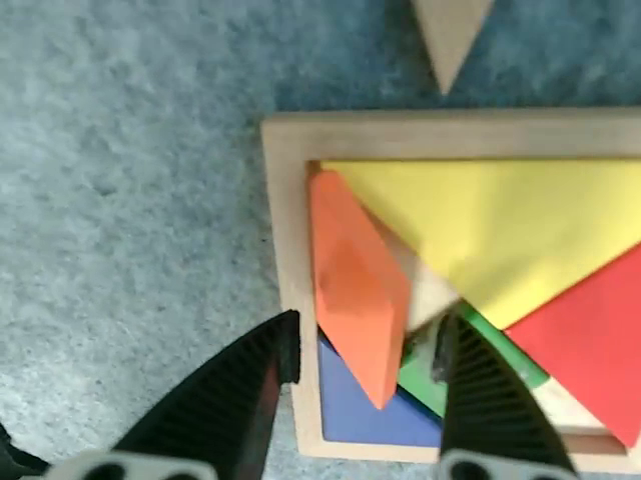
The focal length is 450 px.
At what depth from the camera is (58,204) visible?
130 mm

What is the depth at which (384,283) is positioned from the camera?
0.110 meters

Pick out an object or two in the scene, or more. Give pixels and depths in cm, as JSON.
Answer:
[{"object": "yellow triangle", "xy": [481, 221], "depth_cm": 11.3}, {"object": "tray", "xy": [285, 251], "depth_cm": 12.3}]

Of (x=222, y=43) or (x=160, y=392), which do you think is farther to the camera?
(x=160, y=392)

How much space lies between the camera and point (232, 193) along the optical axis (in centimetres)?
12.4

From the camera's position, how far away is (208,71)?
109mm

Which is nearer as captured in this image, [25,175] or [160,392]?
[25,175]

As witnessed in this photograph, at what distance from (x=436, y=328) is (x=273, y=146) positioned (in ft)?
0.233

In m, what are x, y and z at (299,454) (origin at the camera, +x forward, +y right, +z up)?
(0.177, -0.013, -0.084)

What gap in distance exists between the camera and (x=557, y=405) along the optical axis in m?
0.150

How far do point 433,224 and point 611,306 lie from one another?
0.054 meters

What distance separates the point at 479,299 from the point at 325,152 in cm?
5.9

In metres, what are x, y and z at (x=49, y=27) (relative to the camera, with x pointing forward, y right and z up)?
(0.106, -0.067, 0.050)

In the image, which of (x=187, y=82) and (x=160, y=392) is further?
(x=160, y=392)

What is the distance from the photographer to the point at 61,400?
17.5 centimetres

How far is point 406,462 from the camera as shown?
17.4cm

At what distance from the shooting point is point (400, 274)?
112 millimetres
